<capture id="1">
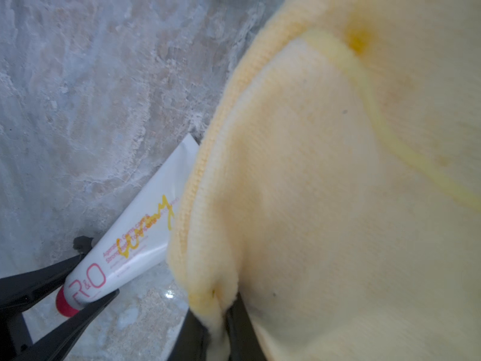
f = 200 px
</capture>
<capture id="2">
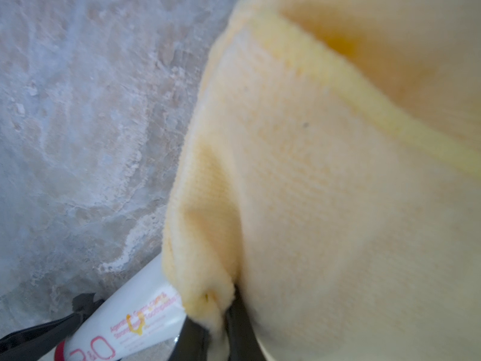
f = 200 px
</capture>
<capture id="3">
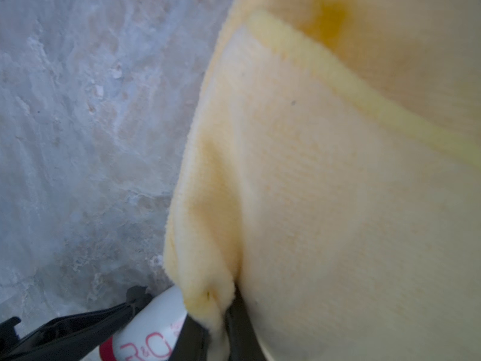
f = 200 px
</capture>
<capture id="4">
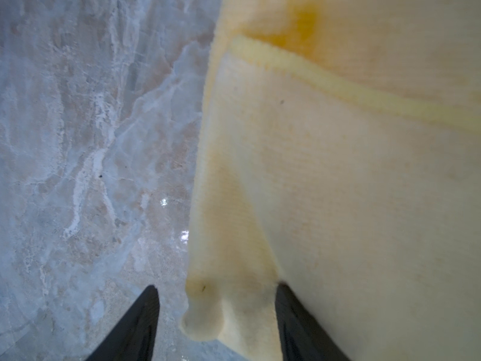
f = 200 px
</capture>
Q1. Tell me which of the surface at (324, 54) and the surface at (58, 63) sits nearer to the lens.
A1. Between the surface at (58, 63) and the surface at (324, 54), the nearer to the camera turns out to be the surface at (324, 54).

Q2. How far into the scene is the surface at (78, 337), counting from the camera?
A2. The estimated depth of the surface at (78, 337) from the camera is 7.7 in.

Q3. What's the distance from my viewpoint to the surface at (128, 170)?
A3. Measured from the camera, the surface at (128, 170) is 4.8 in away.

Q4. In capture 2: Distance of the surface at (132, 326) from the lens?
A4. The camera is separated from the surface at (132, 326) by 4.5 in.

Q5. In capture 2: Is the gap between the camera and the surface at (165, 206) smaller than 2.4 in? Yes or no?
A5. No

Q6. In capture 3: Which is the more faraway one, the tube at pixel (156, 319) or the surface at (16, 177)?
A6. Of the two, the tube at pixel (156, 319) and the surface at (16, 177), the farther is the surface at (16, 177).

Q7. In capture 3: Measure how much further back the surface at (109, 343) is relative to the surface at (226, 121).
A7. The depth gap between the surface at (226, 121) and the farther surface at (109, 343) is 2.0 in.

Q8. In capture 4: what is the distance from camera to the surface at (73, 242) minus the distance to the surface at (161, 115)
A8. Seen from the camera, the surface at (73, 242) lies further off than the surface at (161, 115) by about 2.0 in.

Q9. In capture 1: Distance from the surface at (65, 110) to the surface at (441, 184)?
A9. From the surface at (441, 184) to the surface at (65, 110) it is 8.5 in.

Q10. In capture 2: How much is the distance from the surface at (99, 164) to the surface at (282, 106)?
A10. Measured point to point, the surface at (99, 164) and the surface at (282, 106) are 4.0 in apart.

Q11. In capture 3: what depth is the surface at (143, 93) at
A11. The surface at (143, 93) appears at a camera distance of 4.1 in.

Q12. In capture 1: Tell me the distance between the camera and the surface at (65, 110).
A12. The surface at (65, 110) has a depth from the camera of 5.4 in.

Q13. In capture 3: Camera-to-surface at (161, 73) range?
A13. Along the camera's viewing axis, the surface at (161, 73) is 3.9 in out.

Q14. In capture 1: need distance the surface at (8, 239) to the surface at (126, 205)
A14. Measured point to point, the surface at (8, 239) and the surface at (126, 205) are 6.7 in apart.

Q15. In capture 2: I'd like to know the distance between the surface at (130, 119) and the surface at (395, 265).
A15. The distance of the surface at (130, 119) from the surface at (395, 265) is about 4.7 in.

